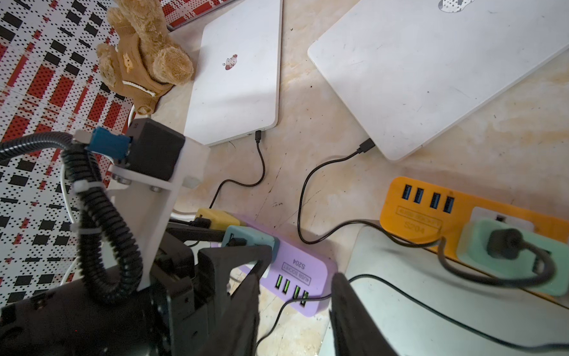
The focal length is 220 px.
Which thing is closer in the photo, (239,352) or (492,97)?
(239,352)

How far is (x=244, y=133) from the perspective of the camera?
341 millimetres

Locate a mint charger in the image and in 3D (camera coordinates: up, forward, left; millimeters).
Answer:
(515, 258), at (-38, 106, -117)

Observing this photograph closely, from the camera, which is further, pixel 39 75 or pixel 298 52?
pixel 39 75

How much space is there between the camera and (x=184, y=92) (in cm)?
49.9

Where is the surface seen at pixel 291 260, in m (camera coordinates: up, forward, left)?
(-0.080, 0.228, -0.007)

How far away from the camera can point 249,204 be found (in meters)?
0.315

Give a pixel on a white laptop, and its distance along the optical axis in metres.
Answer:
[239, 81], 0.382 metres

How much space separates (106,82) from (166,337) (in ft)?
1.946

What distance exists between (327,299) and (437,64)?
25.0 cm

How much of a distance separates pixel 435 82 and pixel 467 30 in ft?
0.196

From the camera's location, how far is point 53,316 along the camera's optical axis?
11.4 centimetres

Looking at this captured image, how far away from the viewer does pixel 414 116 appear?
0.217 meters

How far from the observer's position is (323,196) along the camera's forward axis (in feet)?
0.855

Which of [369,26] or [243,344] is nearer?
[243,344]

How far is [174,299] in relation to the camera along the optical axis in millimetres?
123

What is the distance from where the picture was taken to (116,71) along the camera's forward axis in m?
0.496

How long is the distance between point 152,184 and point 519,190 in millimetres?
279

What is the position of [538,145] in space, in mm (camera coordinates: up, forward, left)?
(25, 174, -216)
